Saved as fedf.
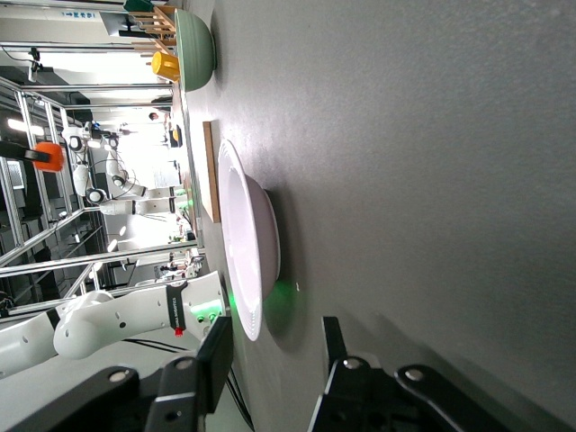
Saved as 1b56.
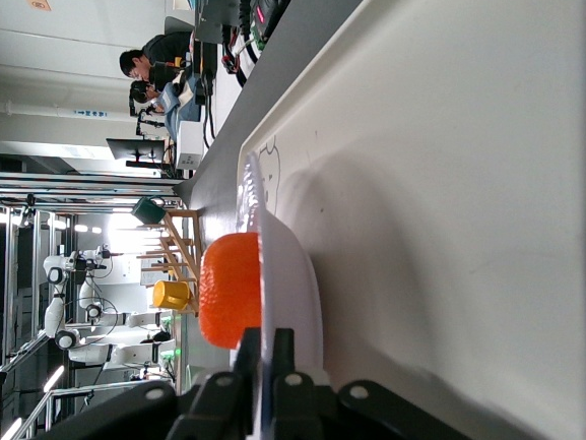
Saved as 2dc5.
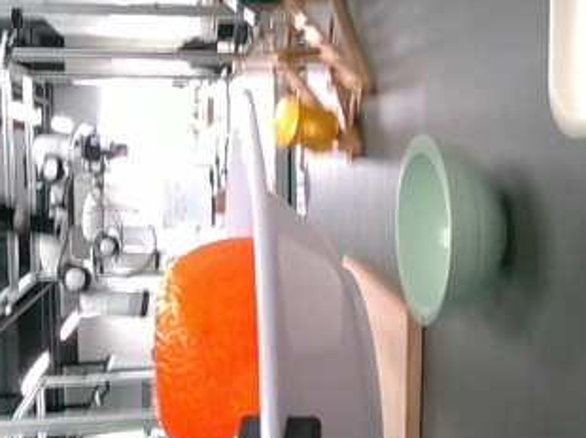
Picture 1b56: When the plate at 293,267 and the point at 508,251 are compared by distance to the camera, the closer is the point at 508,251.
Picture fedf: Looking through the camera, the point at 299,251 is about 0.290 metres away.
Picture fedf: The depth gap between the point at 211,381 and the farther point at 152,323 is 0.733 metres.
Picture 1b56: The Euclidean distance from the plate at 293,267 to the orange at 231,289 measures 0.035 metres.
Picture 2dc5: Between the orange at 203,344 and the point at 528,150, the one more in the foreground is the orange at 203,344.
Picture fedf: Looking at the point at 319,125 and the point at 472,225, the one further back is the point at 319,125.
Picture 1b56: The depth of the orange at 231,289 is 0.201 metres.
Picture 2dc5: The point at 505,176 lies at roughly 0.530 metres from the camera.
